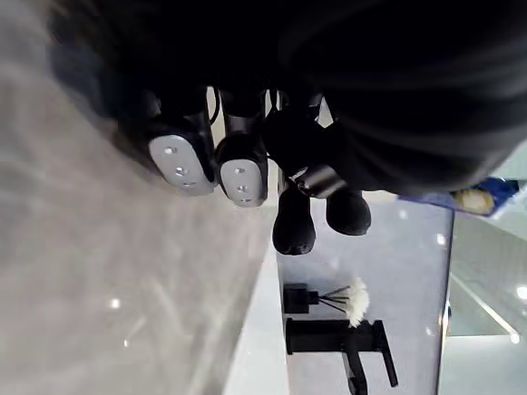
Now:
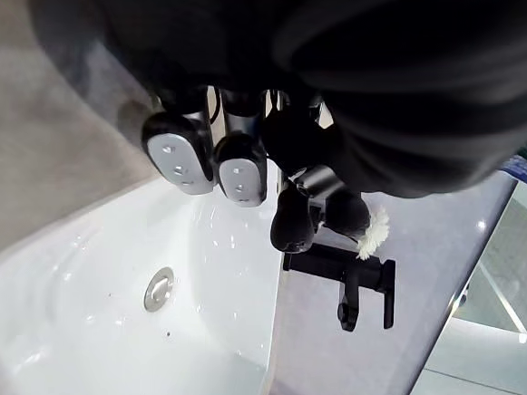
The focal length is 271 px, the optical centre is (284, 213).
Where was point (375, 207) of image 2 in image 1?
[352, 277]
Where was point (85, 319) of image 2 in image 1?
out of view
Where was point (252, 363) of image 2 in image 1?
out of view
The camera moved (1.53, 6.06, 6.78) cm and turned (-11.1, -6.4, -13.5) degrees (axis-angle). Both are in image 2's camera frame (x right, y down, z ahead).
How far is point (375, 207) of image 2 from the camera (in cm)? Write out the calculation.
Same point in image 1: (352, 277)
Lens distortion: small
Corrected for the turn = (352, 277) rotated by (11.1, 6.4, 13.5) degrees = (371, 242)
Disparity in y = 242 - 207 = 35 px
Pixels from centre = 242 - 213 = 29 px
Depth = (focal length * move down - pixels from centre * move ahead) / disparity = (271 * 6.06 - 29 * 6.78) / 35 = (1642.26 - 196.62) / 35 = 1445.64 / 35 = 41.3 cm
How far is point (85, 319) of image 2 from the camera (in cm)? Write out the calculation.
Same point in image 1: out of view, so can't triangulate
Estimated depth: about 23.4 cm
